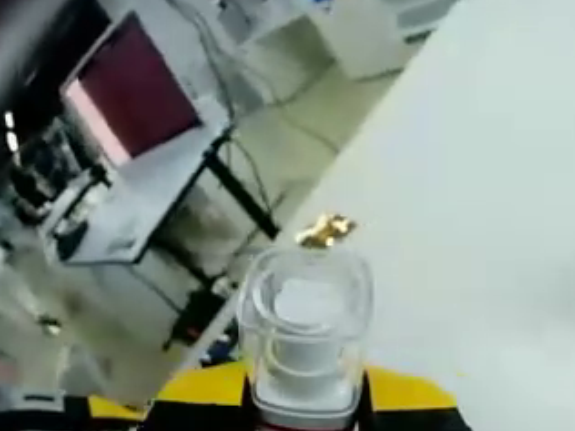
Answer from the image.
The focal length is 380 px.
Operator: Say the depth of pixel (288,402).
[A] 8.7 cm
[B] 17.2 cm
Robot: A
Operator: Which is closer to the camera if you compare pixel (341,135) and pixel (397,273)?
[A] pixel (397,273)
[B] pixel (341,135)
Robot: A
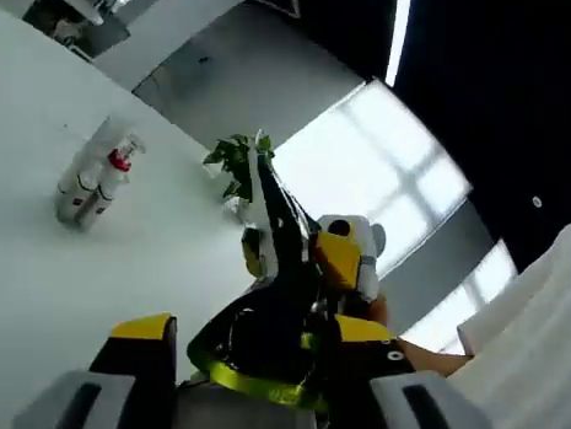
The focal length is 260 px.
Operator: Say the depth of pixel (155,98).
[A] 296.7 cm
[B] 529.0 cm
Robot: A
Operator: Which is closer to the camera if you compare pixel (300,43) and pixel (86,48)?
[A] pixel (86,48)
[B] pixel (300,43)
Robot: A
